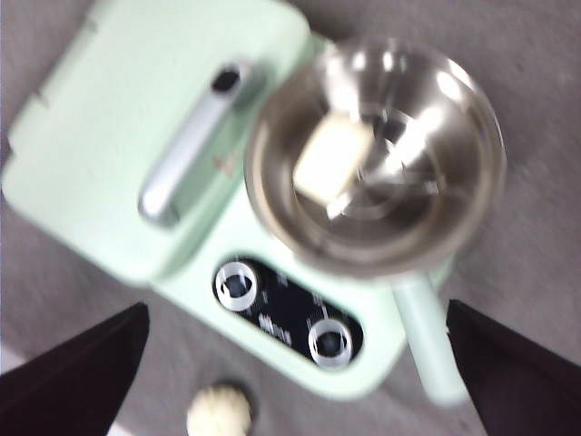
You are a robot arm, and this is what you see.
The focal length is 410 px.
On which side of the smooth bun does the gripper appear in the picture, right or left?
right
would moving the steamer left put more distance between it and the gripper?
yes
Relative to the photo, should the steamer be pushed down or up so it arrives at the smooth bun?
down
